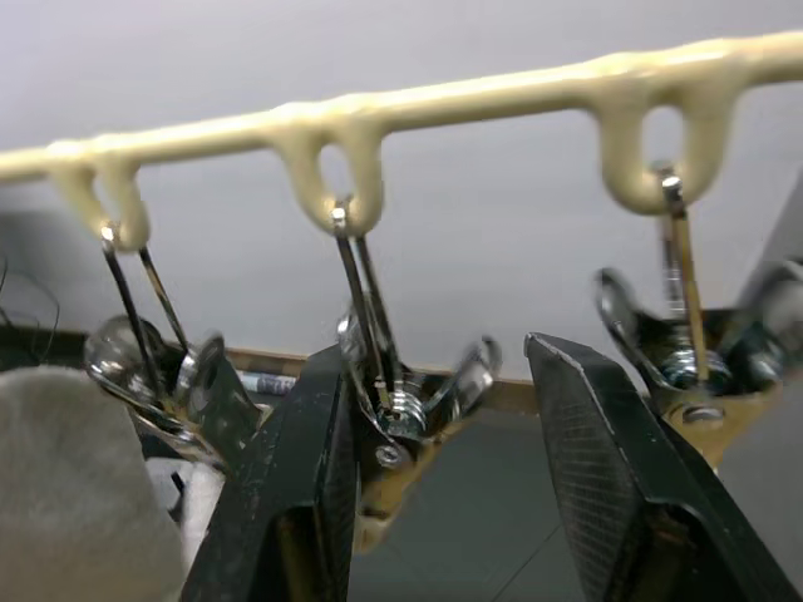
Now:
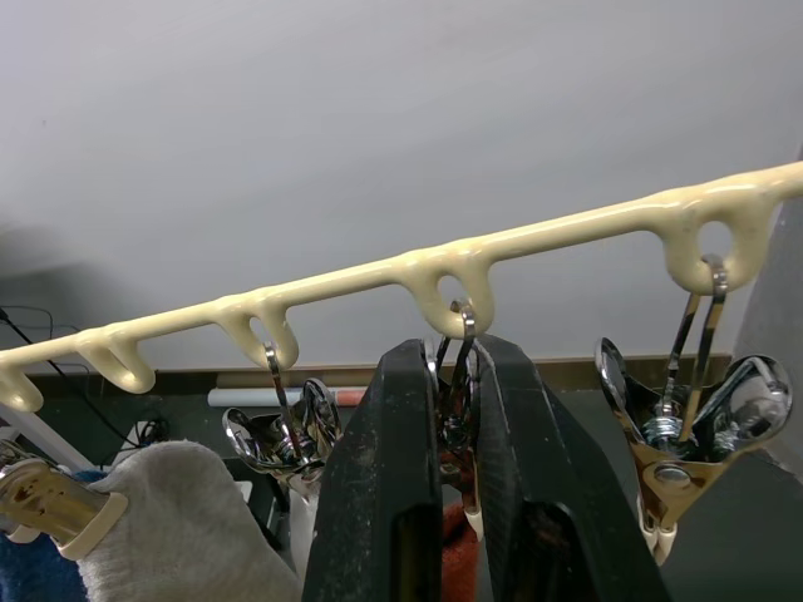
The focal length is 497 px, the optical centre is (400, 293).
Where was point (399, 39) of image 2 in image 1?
[403, 36]
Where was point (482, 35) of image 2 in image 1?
[486, 46]
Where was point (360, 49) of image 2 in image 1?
[363, 39]
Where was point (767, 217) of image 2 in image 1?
moved
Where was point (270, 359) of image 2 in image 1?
moved
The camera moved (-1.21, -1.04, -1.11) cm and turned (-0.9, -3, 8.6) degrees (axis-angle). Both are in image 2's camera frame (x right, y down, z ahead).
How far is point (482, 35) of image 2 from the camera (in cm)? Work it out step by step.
Match in image 1: (486, 46)
Lens distortion: small
Without the rotation = (486, 46) rotated by (0.9, 3, -8.6) degrees = (474, 22)
Parallax in y = 22 − 35 = -13 px
Pixels from centre = 22 − 293 = -271 px
Depth = (focal length × move down − pixels from centre × move ahead) ÷ parallax = (497 × (-1.04) − (-271) × (-1.11)) ÷ (-13) = (-516.88 − 300.81) ÷ (-13) = -817.69 ÷ (-13) = 62.9 cm
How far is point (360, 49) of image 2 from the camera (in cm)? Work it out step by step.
Match in image 1: (363, 39)
Lens distortion: small
Without the rotation = (363, 39) rotated by (0.9, 3, -8.6) degrees = (351, 37)
Parallax in y = 37 − 49 = -12 px
Pixels from centre = 37 − 293 = -256 px
Depth = (focal length × move down − pixels from centre × move ahead) ÷ parallax = (497 × (-1.04) − (-256) × (-1.11)) ÷ (-12) = (-516.88 − 284.16) ÷ (-12) = -801.04 ÷ (-12) = 66.8 cm
